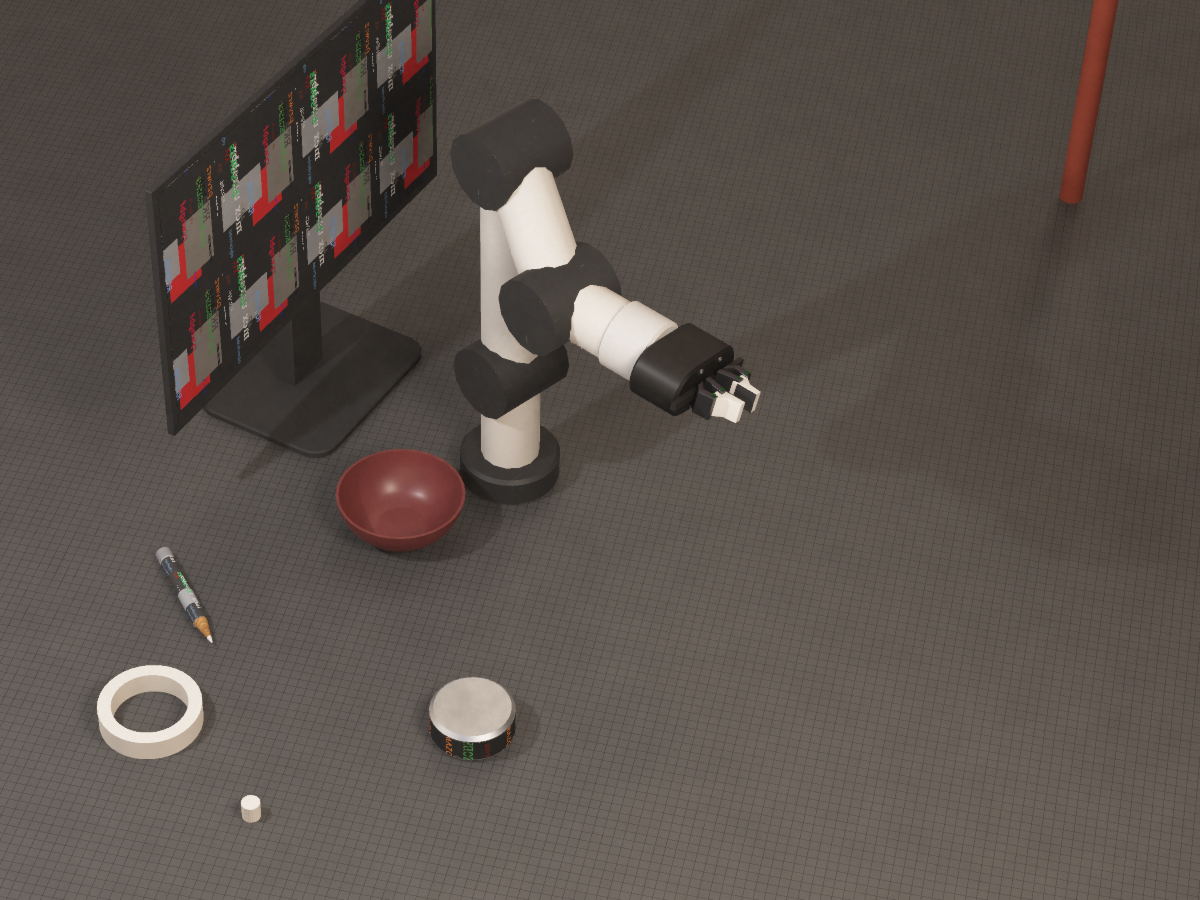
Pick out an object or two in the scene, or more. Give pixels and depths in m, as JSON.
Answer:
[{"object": "marker", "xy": [184, 591], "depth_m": 2.981}, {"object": "cap", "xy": [251, 808], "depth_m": 2.771}]

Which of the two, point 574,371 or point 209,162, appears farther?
point 574,371

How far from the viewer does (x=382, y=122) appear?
3.157 meters

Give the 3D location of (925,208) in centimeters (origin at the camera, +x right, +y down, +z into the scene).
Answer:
(39.2, -29.1, 350.6)

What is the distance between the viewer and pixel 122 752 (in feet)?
9.310

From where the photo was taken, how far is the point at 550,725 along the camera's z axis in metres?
2.885

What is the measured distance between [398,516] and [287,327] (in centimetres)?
25.4

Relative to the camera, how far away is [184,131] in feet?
11.718

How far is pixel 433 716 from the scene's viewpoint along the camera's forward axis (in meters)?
2.844

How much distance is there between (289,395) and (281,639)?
1.177 ft

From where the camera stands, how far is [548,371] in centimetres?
302.6

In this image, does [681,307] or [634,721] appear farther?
[681,307]

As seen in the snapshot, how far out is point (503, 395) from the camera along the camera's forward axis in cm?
299.5

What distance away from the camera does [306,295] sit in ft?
10.321

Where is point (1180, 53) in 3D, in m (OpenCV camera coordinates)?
(0.750, -0.512, 3.758)

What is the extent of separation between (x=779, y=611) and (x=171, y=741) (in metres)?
0.639

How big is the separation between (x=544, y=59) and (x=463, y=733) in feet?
3.842

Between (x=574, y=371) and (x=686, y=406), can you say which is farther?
(x=574, y=371)
